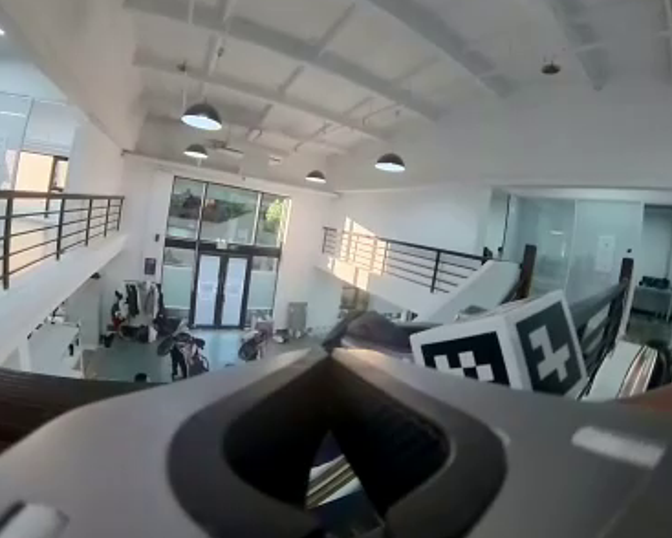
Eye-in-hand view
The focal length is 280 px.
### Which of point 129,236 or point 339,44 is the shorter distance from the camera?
The nearer one is point 339,44.

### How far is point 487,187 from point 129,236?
My estimate is 7.93 m.

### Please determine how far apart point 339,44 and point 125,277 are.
approx 7.03 m

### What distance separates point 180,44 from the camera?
3.02 m from the camera.

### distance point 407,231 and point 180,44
Close to 5.41 m.

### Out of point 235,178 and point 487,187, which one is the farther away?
Point 235,178 is deeper.

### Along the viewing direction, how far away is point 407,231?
5.81 m or so.

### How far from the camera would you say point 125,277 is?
It's roughly 6.10 m from the lens.

